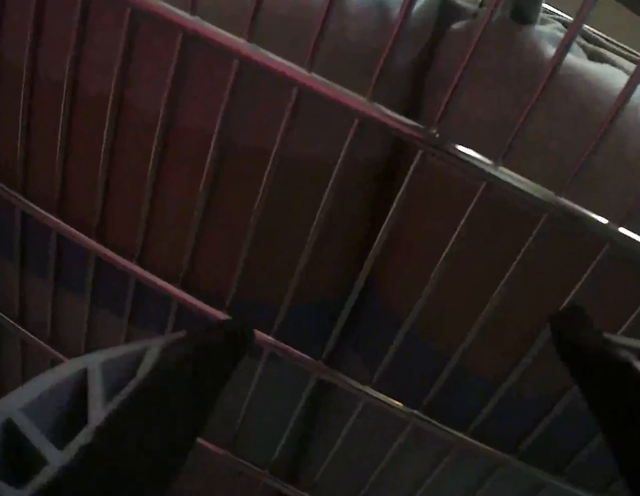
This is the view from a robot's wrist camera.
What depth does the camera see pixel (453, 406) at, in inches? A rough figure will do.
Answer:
7 inches
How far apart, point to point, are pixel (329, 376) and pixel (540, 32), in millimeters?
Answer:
137 millimeters
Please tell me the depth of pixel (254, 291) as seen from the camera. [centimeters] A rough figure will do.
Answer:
18 centimeters
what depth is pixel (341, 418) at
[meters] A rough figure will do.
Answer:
0.20 meters
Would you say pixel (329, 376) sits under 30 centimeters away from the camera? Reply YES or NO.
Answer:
YES
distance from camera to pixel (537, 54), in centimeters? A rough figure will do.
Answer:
13 centimeters
